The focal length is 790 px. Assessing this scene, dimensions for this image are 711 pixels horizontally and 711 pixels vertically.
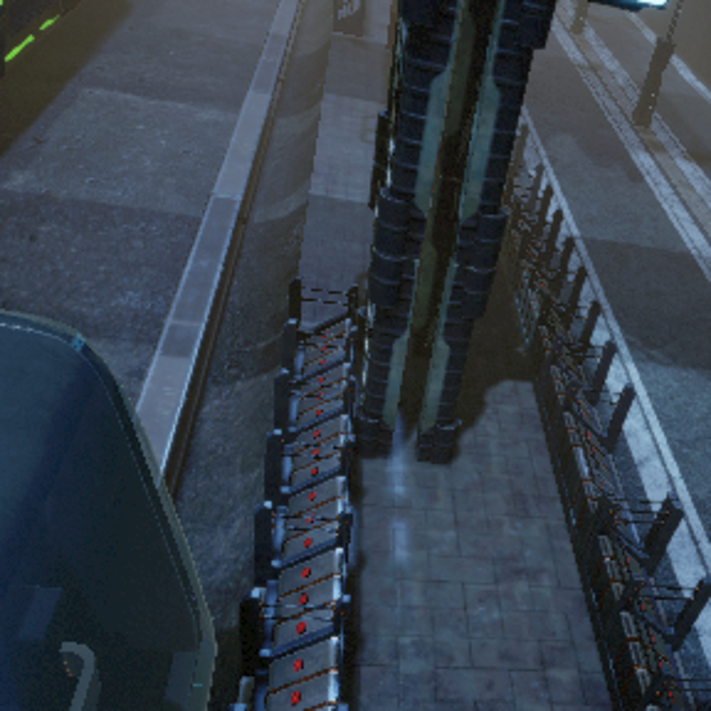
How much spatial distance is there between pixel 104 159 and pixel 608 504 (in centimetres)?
1593

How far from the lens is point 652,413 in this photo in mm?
12706

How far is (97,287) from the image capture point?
16078 millimetres

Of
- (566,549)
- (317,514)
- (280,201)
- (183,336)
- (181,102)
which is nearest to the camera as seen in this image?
(317,514)

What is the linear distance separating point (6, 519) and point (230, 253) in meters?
12.7

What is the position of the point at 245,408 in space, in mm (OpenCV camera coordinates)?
(-1636, 915, 12928)

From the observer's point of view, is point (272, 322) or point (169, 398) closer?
point (169, 398)

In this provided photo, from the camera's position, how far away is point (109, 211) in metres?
18.7

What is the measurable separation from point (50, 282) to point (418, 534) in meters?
9.35

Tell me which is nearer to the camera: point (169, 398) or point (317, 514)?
point (317, 514)

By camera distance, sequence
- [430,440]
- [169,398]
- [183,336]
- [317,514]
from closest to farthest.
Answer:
[317,514] → [430,440] → [169,398] → [183,336]

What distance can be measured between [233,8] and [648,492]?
2835 centimetres

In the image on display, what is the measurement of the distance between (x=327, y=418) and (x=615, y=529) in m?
4.07

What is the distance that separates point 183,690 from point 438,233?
811cm

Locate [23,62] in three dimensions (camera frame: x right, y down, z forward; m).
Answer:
(-8.63, -7.56, 25.16)

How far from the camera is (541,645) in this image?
28.0ft

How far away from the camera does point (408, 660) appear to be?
8.26 m

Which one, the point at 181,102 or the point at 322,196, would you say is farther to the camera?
the point at 181,102

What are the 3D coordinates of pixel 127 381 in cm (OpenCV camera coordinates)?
(-357, 54, 1378)

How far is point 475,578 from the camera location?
932cm

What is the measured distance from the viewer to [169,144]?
22.1 meters

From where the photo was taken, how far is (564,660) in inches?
329

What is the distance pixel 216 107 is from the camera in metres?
24.8
